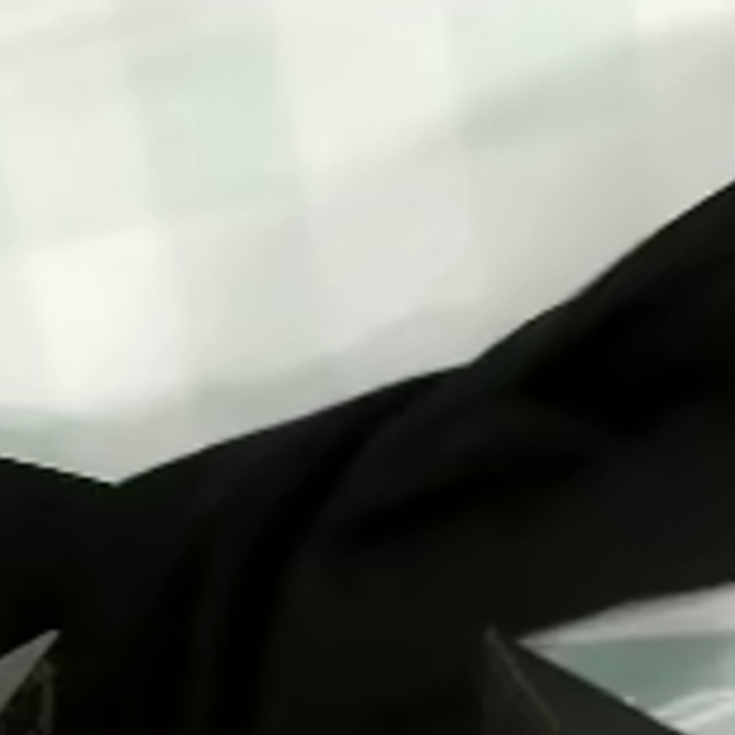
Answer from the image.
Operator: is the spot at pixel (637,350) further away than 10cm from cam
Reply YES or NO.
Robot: YES
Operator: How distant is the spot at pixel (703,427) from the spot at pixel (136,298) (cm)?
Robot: 14.2
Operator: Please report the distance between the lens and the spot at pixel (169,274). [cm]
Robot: 28.0
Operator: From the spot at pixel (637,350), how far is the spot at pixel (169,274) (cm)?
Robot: 11.6
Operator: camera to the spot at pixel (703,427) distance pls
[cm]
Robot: 24.9
